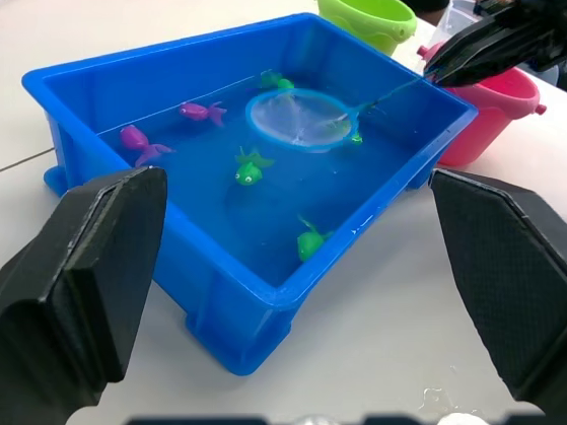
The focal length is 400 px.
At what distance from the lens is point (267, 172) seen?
305mm

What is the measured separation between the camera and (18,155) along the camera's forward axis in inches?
10.49

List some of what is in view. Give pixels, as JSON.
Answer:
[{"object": "clear cup", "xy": [457, 19]}]

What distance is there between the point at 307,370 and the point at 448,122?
239 millimetres

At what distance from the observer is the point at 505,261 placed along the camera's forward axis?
0.07 m

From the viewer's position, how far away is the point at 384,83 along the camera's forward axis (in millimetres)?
368

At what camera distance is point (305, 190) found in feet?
1.00

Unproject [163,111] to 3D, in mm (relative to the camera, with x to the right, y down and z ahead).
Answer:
(-91, -77, 300)

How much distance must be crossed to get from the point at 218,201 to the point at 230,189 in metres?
0.01

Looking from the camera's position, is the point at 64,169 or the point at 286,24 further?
the point at 286,24

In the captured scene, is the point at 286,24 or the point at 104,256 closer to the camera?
the point at 104,256

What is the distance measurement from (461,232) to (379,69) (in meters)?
0.31

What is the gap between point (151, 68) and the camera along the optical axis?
26.5 centimetres

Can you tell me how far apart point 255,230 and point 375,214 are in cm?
8.9

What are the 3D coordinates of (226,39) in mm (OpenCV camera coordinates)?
(-44, -134, 302)

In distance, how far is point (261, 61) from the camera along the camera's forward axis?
14.55 inches

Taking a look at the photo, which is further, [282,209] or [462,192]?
[282,209]

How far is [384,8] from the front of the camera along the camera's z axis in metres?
0.48
